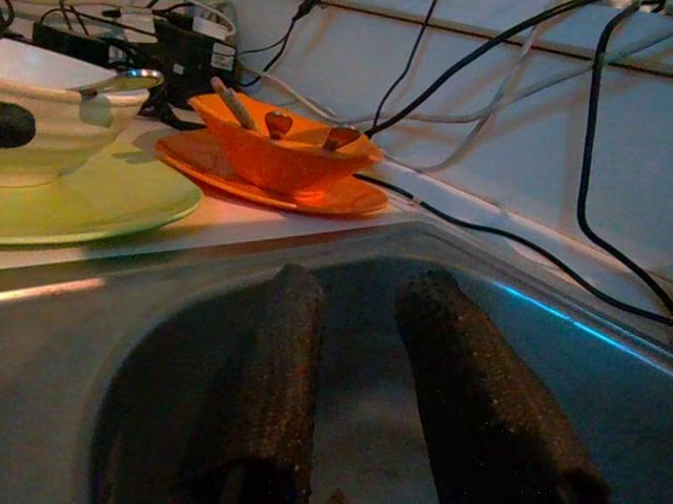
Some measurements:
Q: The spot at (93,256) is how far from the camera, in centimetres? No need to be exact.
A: It's about 21 centimetres away.
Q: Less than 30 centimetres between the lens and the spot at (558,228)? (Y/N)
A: N
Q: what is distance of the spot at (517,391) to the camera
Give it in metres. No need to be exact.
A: I'd say 0.06 metres.
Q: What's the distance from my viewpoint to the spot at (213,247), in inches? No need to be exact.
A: About 10 inches.
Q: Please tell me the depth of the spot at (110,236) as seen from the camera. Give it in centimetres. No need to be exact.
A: Somewhere near 22 centimetres.
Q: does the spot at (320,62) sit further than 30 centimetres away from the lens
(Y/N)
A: Y
